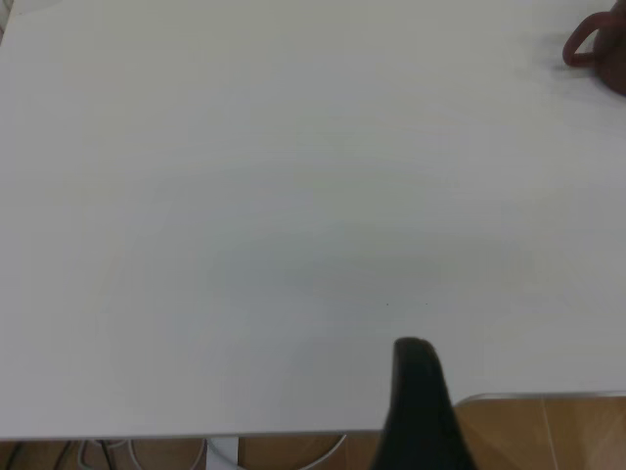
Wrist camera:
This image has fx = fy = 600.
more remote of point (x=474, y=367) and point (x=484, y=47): Point (x=484, y=47)
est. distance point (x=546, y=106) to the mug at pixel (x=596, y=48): 74 mm
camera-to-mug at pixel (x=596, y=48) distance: 574 mm
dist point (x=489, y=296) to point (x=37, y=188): 408 mm
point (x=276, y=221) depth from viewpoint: 526 mm
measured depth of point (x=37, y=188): 546 mm
